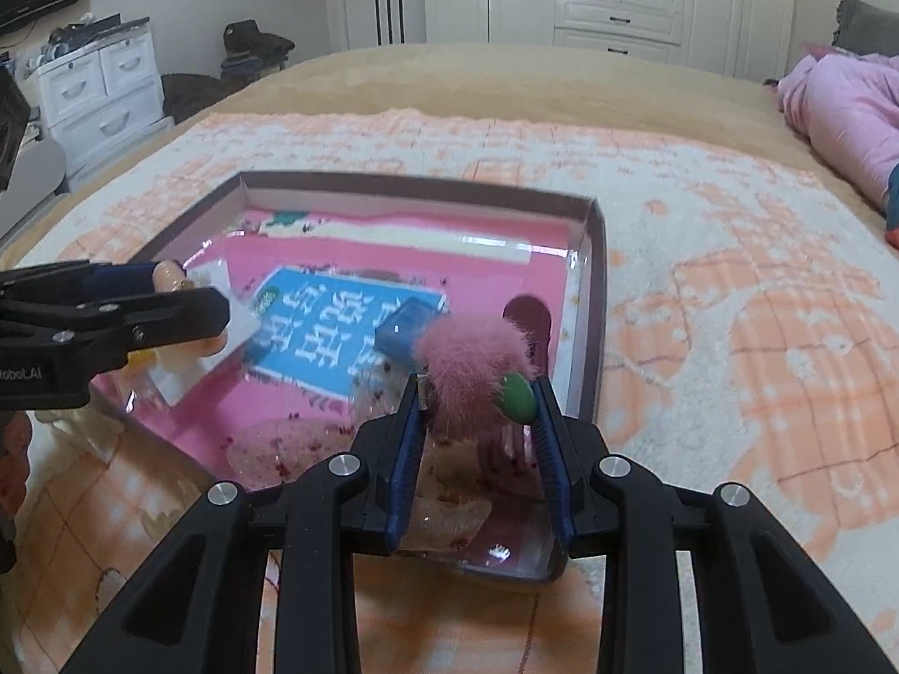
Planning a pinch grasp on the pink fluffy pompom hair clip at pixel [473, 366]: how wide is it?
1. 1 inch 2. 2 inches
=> 1
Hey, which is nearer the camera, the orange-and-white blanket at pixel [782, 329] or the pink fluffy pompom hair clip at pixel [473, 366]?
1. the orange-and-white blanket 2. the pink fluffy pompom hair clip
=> 2
